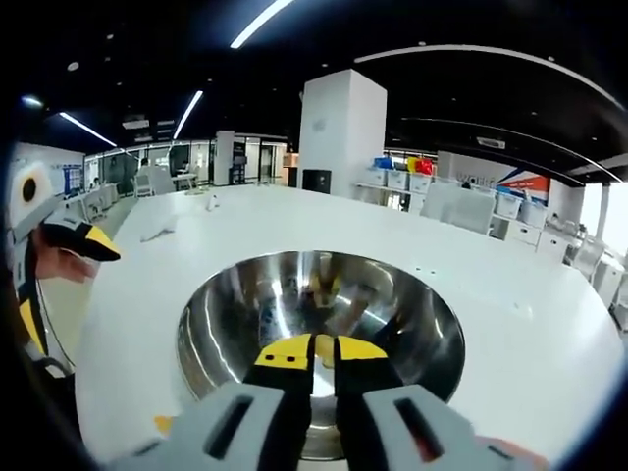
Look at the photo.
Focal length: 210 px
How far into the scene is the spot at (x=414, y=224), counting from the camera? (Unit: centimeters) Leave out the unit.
75.7
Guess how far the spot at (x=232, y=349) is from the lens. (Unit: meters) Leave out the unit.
0.128
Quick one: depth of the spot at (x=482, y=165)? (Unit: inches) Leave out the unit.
224.4
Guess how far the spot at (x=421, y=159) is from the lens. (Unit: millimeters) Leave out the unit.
2042
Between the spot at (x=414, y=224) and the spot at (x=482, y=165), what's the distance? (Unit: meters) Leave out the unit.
7.921
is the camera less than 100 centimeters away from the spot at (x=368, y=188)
Nope.
